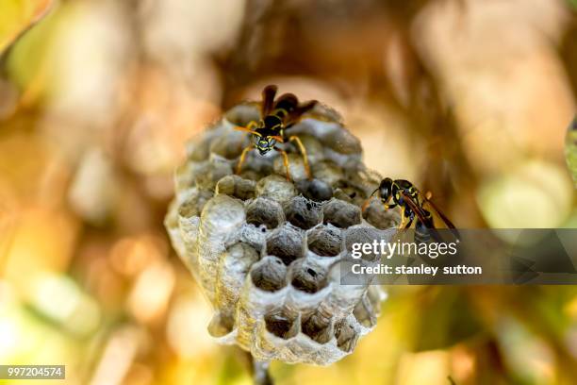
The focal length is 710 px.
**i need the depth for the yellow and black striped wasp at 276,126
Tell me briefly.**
The camera is separated from the yellow and black striped wasp at 276,126 by 11.4 cm.

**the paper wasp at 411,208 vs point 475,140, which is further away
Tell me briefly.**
Of the paper wasp at 411,208 and point 475,140, the camera is farther from point 475,140.

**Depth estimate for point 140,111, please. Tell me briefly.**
The distance between the lens and point 140,111 is 16.8 cm.

